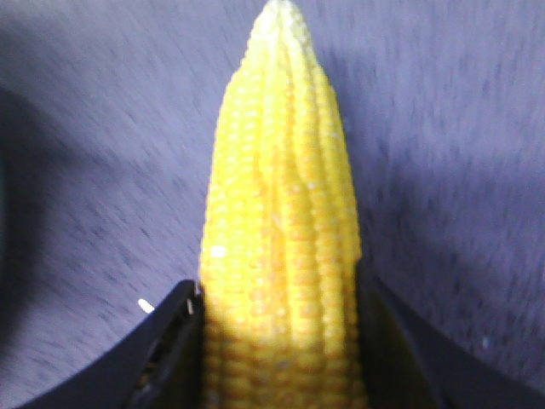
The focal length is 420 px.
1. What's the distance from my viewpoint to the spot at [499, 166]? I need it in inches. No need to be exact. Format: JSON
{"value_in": 7}
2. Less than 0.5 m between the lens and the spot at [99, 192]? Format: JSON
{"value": true}
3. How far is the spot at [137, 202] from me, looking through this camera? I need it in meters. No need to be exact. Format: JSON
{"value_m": 0.21}
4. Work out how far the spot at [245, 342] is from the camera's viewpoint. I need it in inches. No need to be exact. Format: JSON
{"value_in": 3}
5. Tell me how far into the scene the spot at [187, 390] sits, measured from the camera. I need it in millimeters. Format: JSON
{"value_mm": 66}
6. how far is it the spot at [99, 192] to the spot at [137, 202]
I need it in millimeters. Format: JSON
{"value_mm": 23}
